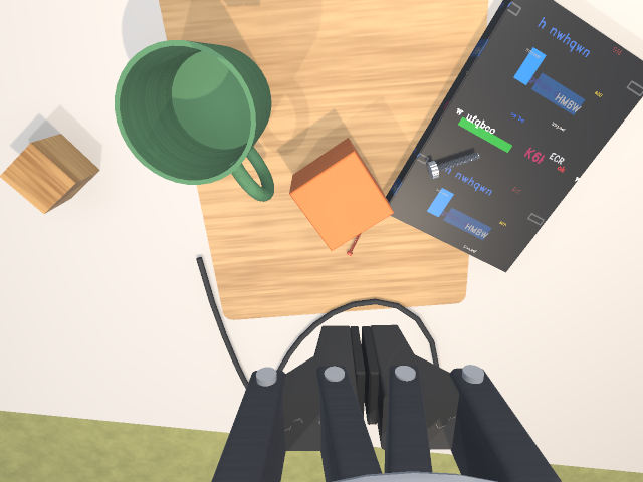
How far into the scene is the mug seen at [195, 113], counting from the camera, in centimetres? roughly 34.3 centimetres
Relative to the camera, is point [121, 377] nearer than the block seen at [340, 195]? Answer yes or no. no
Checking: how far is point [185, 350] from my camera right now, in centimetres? roughly 44.7 centimetres
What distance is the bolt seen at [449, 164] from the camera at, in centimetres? roughly 33.9 centimetres
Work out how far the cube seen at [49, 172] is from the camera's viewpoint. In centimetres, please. roughly 32.3 centimetres
